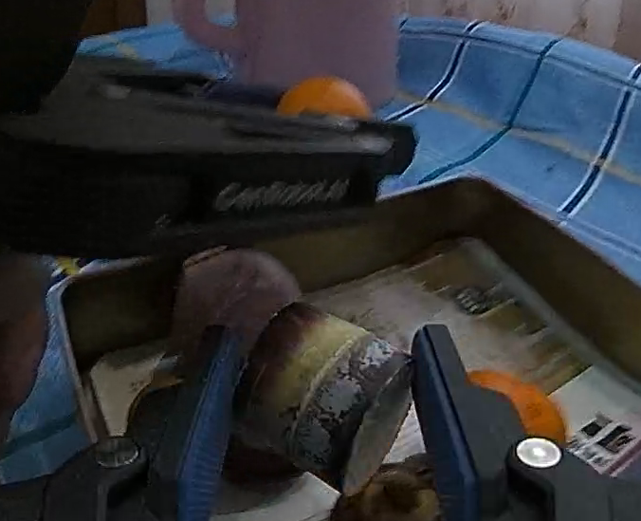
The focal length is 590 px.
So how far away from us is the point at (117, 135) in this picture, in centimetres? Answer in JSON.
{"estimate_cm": 8.2}
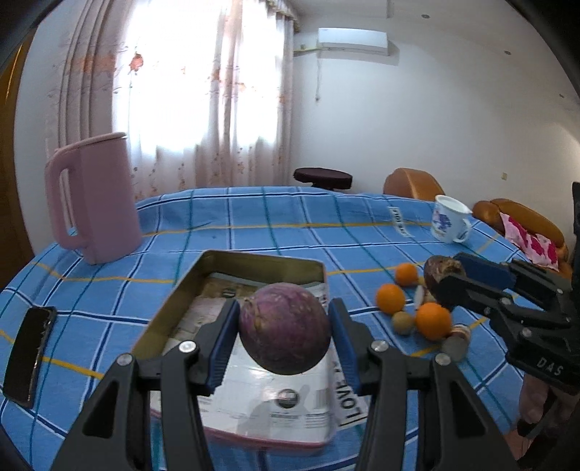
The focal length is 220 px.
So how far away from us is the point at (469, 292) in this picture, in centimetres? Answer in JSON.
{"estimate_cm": 9.6}
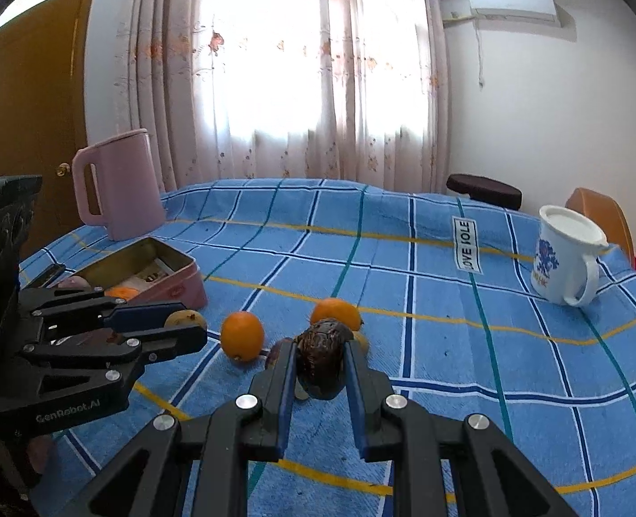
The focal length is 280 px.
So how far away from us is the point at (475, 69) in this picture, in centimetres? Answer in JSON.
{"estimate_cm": 167.5}
